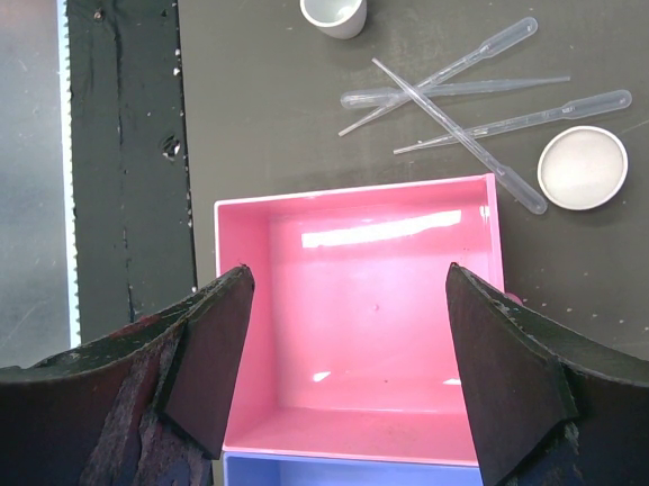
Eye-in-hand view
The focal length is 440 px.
Query: Which direction and how far sideways to align the fingertips with the small white cup-like dish at (333, 5)?
Result: The lateral shift required before the jaws line up with the small white cup-like dish at (333, 5) is 0.6 inches left.
Query: the pink rectangular plastic bin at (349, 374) less than 4.5 inches from the end effector fingertips
Result: No.
Query: How far in the gripper's pointing direction does the small white cup-like dish at (333, 5) lie beyond the fingertips?
Result: Along the tool axis, the small white cup-like dish at (333, 5) sits beyond the tool tip by 9.8 inches.
